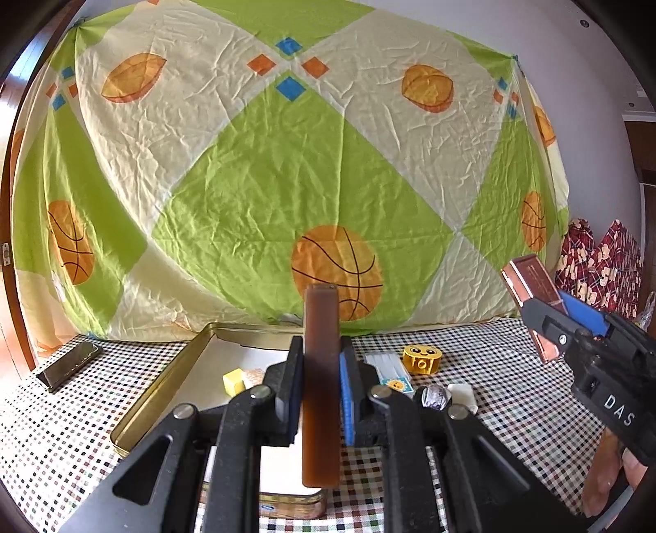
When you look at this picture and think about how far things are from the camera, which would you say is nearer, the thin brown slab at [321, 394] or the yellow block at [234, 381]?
The thin brown slab sits closer.
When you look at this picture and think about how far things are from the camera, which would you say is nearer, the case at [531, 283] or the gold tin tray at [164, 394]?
The case sits closer.
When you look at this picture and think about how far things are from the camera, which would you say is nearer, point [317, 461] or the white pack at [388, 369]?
Point [317, 461] sits closer.
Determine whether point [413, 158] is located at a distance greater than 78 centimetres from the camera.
No
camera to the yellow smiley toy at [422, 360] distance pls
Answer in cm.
34.4 centimetres from the camera.
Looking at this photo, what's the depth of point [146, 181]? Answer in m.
Approximately 0.297 metres.
